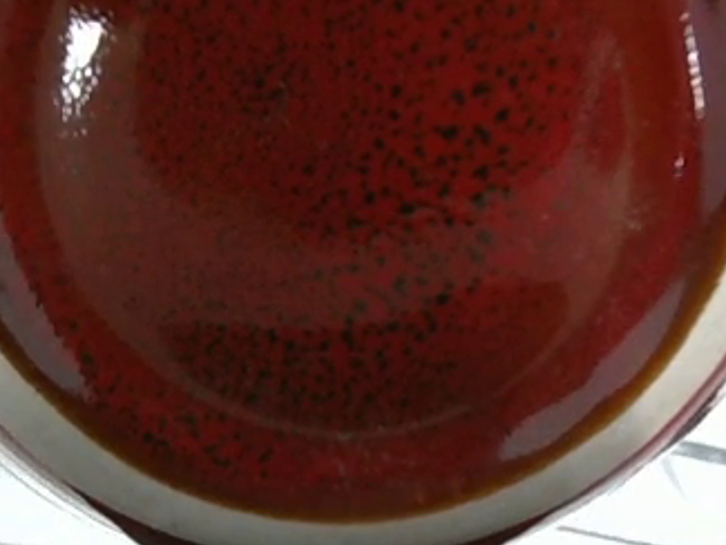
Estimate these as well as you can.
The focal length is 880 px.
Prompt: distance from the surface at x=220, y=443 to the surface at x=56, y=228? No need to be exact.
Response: Estimated: 23 millimetres.

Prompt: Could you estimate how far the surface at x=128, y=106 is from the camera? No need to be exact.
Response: Its depth is about 74 millimetres.

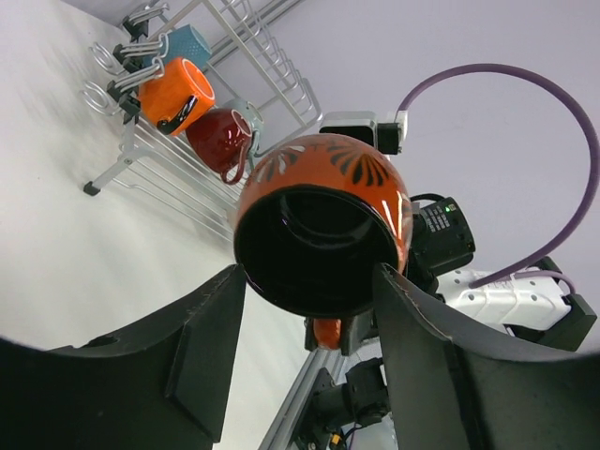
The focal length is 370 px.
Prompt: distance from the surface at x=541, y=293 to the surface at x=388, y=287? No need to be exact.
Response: Estimated: 398 millimetres.

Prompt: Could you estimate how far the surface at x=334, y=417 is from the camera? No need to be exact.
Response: Its depth is about 598 millimetres.

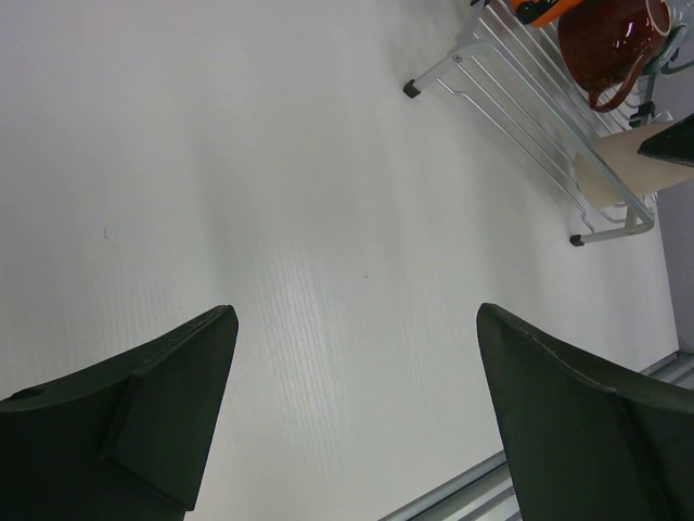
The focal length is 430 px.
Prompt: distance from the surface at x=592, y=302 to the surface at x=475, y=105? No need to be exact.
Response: Estimated: 302 millimetres.

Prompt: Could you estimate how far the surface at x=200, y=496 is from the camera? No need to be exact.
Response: Its depth is about 295 millimetres.

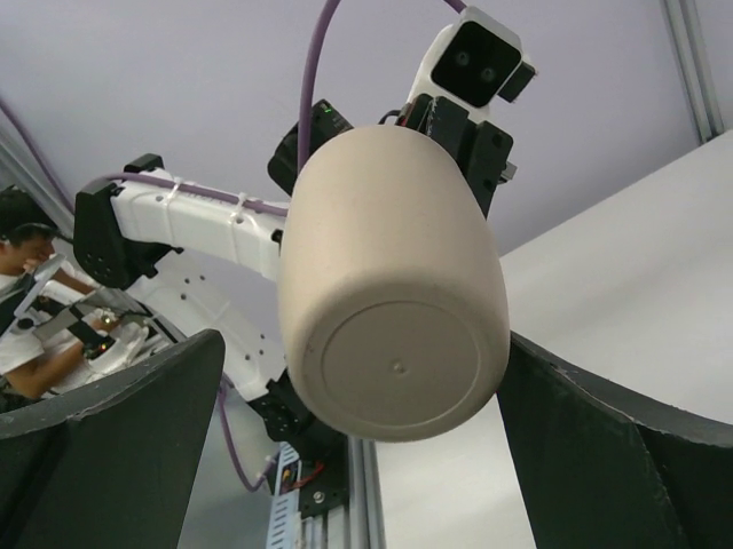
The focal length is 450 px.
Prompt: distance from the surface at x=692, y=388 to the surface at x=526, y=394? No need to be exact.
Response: Estimated: 409 millimetres.

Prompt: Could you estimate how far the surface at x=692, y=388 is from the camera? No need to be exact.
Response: Its depth is about 420 millimetres.

